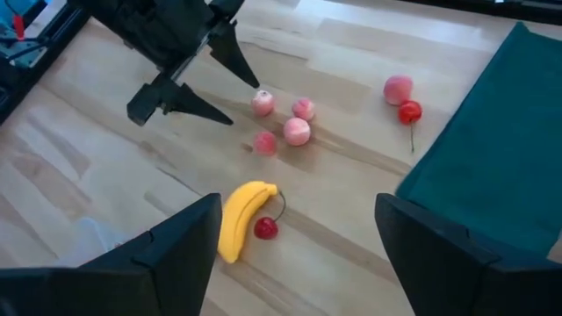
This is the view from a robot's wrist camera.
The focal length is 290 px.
Estimate depth: the pink fruit near x=398, y=89. No need to be exact. Tell me briefly.
12 in, roughly.
Estimate depth: the cherry near x=409, y=111. No need to be exact. Tell me briefly.
12 in, roughly.
Estimate depth: the spot at x=536, y=197. No need to be exact. Tell me briefly.
10 in, roughly.
Estimate depth: the spot at x=529, y=135. No need to be exact. Tell me briefly.
11 in, roughly.
Estimate depth: the spot at x=256, y=118. No need to be exact. Tell me briefly.
15 in, roughly.
Estimate depth: the spot at x=131, y=176. No need to be exact. Tell me briefly.
16 in, roughly.
Could you estimate how far the spot at x=239, y=278 is from the camera? No need to be exact. Tell me briefly.
Around 12 in.
